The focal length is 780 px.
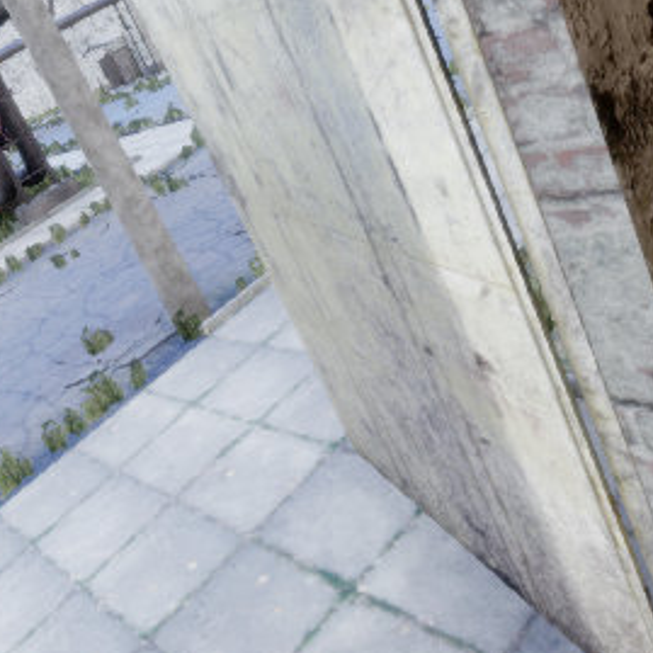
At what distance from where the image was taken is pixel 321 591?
5013mm

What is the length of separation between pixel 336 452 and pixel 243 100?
3230mm

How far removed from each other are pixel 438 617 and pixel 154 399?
14.1 ft

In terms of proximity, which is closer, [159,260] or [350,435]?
[350,435]

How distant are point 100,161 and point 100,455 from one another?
10.6 ft

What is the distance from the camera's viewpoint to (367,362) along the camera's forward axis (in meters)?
4.36

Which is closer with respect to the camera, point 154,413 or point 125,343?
point 154,413

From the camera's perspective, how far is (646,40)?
2214 mm

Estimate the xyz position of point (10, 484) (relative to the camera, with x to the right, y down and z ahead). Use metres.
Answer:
(-3.22, 1.61, 7.54)

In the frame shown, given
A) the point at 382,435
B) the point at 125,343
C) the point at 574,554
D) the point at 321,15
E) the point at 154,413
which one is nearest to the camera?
the point at 321,15

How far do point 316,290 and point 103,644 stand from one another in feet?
9.48

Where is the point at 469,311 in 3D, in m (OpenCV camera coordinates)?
(0.47, -0.06, 2.93)

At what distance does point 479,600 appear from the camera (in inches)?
180

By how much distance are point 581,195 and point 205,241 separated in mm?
10211

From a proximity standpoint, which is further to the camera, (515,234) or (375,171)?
(515,234)

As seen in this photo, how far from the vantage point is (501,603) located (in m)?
4.53

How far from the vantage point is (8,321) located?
12.8 m

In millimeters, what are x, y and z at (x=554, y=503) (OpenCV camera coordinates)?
(815, 656, 3285)

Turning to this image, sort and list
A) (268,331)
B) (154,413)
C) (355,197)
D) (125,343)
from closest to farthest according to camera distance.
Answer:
1. (355,197)
2. (154,413)
3. (268,331)
4. (125,343)

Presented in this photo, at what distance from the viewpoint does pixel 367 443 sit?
17.7ft

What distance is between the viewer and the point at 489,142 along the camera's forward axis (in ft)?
7.53

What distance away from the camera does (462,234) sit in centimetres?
265

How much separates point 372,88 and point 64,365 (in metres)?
8.23
